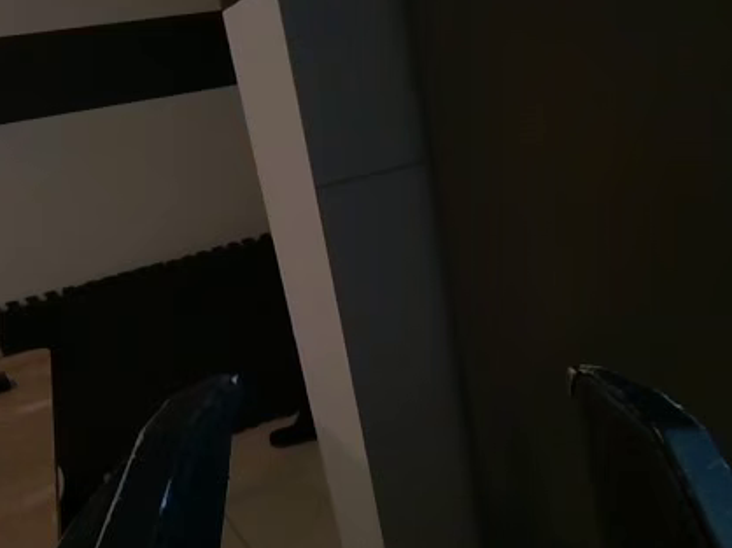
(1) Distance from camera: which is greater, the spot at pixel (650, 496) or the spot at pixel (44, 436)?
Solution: the spot at pixel (44, 436)
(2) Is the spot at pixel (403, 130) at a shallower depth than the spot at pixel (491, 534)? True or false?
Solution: true
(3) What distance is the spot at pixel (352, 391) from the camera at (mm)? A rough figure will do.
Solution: 801 mm
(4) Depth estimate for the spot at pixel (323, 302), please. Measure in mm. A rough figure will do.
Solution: 799 mm
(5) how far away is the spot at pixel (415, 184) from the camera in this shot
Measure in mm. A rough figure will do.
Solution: 785 mm
